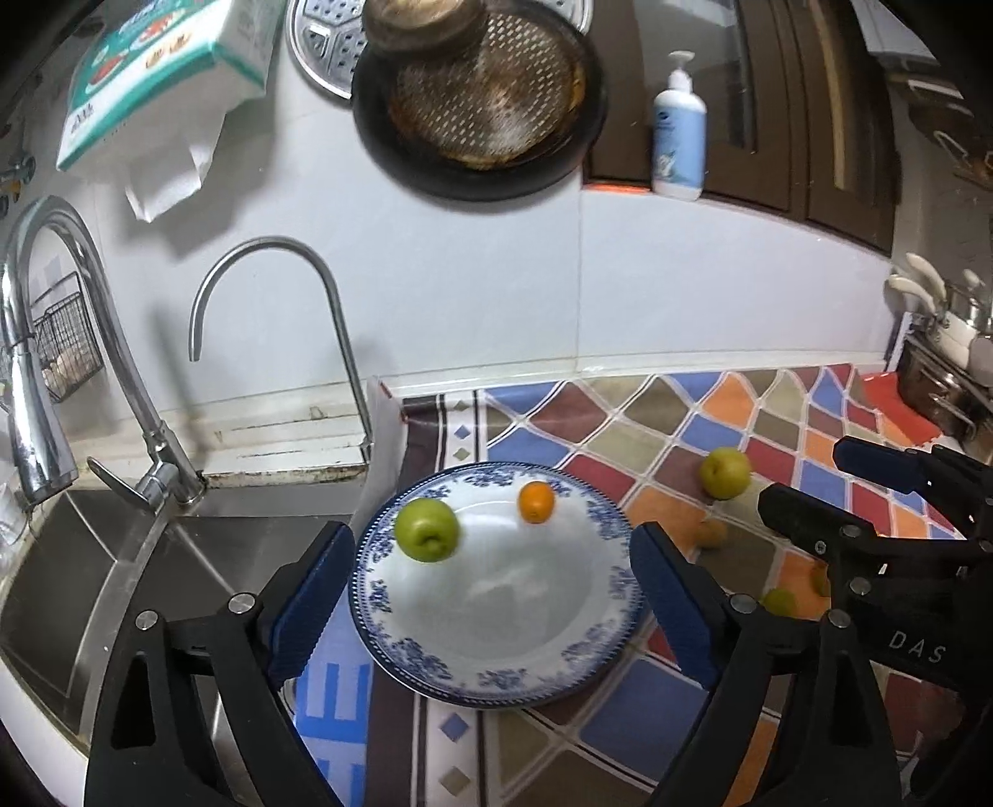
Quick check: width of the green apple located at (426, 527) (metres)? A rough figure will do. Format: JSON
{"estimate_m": 0.05}
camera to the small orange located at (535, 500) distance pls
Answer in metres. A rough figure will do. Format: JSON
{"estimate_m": 0.30}
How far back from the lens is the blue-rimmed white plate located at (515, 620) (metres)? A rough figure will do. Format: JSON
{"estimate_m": 0.24}
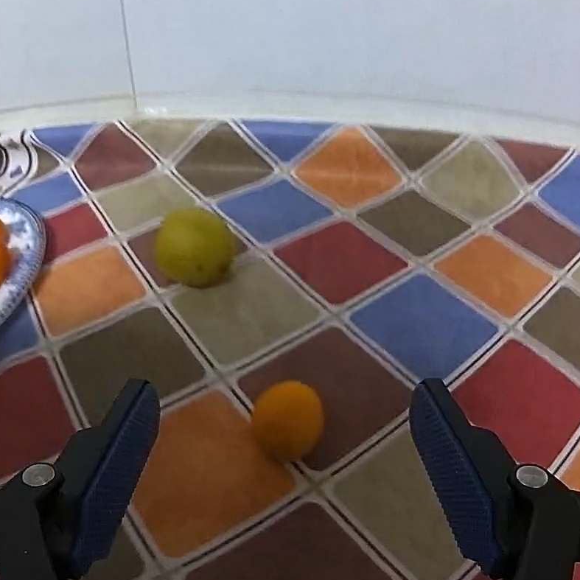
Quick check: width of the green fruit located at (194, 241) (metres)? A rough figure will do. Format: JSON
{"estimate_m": 0.05}
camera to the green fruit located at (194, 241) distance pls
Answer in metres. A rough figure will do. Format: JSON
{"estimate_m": 0.26}
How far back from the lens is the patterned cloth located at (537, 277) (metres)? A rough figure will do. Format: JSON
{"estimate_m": 0.29}
